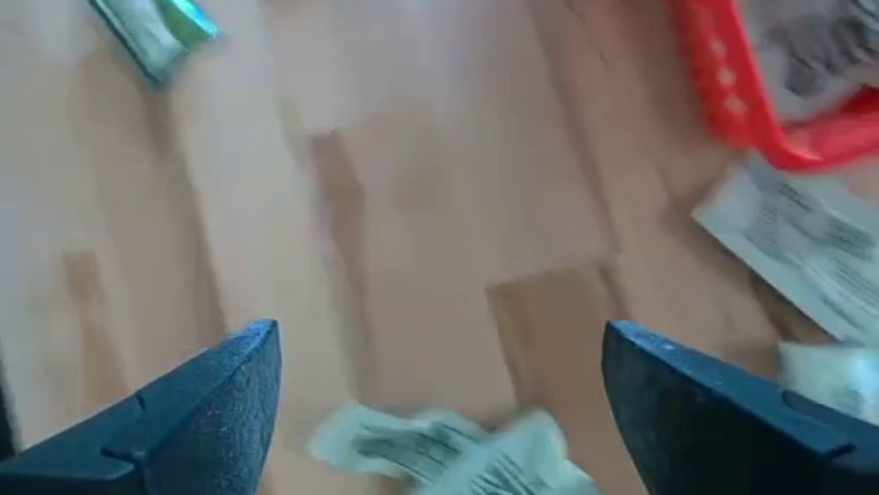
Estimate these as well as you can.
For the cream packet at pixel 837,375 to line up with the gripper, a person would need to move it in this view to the left.
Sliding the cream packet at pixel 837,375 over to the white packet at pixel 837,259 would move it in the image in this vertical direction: up.
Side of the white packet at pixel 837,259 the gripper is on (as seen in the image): left
